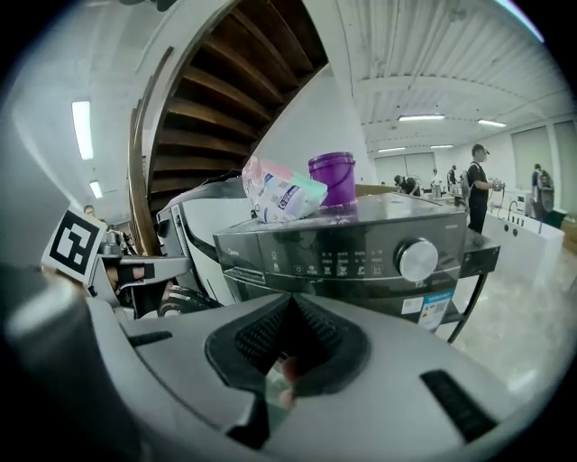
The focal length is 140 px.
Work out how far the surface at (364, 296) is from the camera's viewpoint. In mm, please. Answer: About 203 mm.
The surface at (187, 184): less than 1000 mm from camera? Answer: No
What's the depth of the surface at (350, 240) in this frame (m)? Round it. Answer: Roughly 0.20 m from the viewpoint.
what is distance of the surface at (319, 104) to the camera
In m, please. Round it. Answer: Looks like 1.26 m.
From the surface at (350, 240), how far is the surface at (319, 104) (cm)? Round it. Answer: Around 183 cm.
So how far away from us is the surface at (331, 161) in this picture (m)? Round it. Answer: Depth: 0.40 m.
